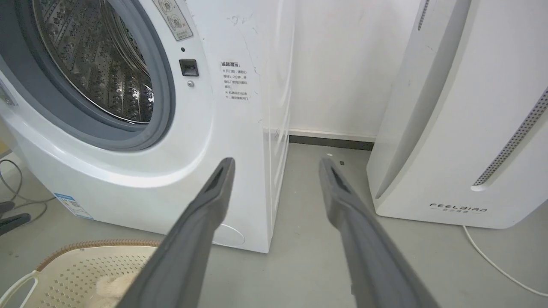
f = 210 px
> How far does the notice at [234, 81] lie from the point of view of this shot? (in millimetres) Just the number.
258
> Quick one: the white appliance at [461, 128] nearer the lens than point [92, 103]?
yes
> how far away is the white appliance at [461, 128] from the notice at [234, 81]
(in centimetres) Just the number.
44.0
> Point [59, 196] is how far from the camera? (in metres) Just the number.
0.561
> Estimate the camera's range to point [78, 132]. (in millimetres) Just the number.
402
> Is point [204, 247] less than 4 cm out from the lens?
no
